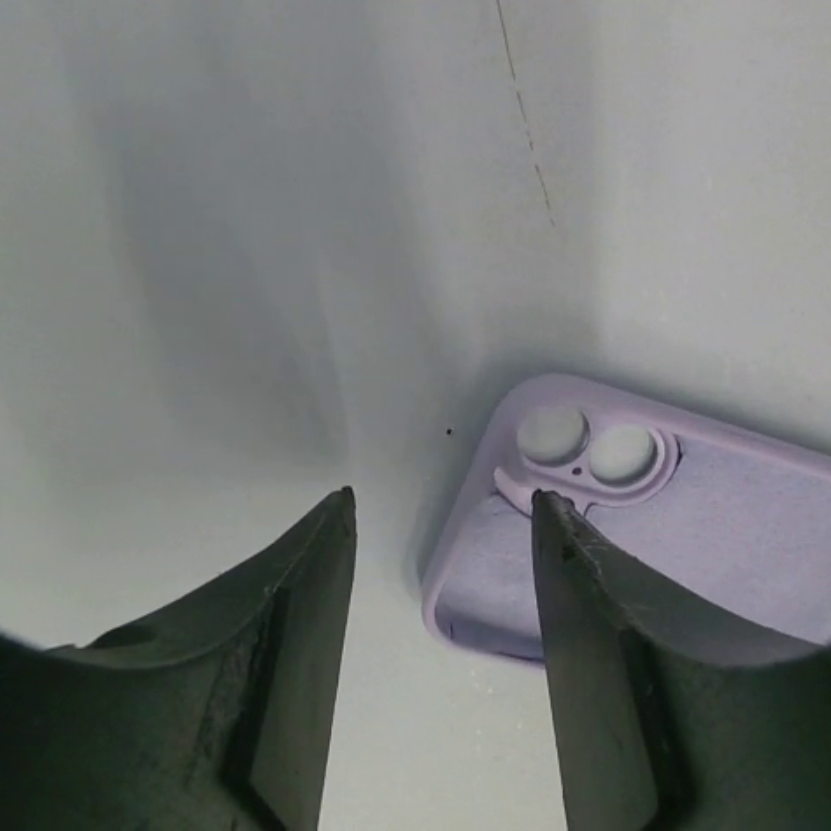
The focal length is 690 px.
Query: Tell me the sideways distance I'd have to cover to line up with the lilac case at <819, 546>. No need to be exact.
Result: Right 10 cm
